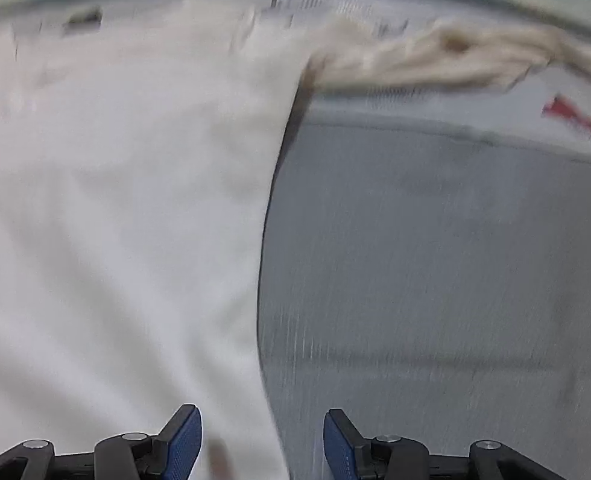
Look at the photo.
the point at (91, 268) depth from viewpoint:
23.3 centimeters
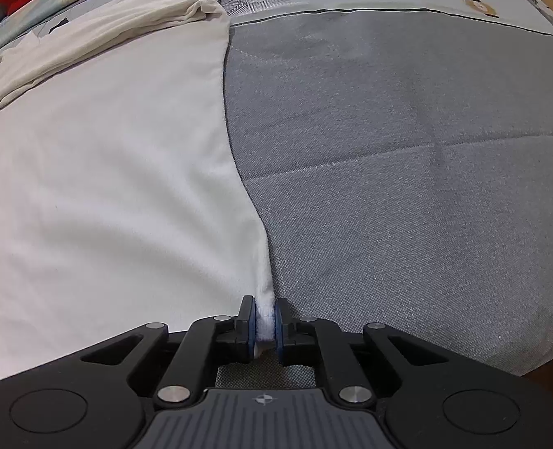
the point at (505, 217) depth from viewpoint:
17.5 centimeters
